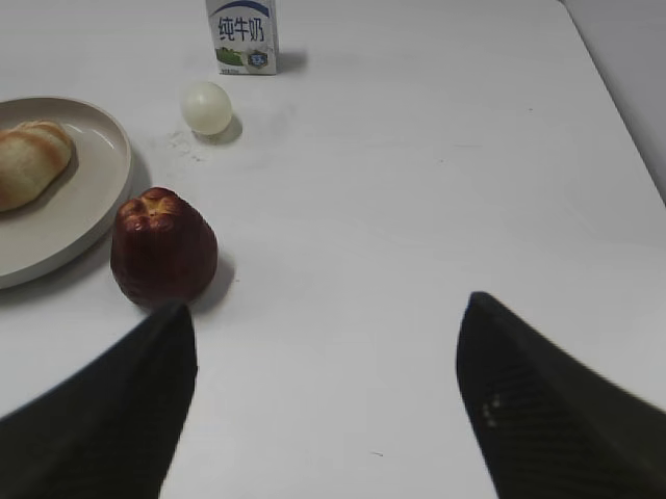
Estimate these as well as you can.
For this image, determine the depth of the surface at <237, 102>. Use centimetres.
56.6 centimetres or so.
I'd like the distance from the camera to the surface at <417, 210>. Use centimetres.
Depth: 45.2 centimetres.
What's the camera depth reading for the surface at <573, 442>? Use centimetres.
About 7.4 centimetres.
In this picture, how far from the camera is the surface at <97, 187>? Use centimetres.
Roughly 48.1 centimetres.
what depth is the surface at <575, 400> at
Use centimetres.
Roughly 7.7 centimetres from the viewpoint.
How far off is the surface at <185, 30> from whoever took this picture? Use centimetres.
I'd estimate 65.5 centimetres.
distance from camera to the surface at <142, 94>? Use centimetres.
The surface at <142, 94> sits about 58.1 centimetres away.
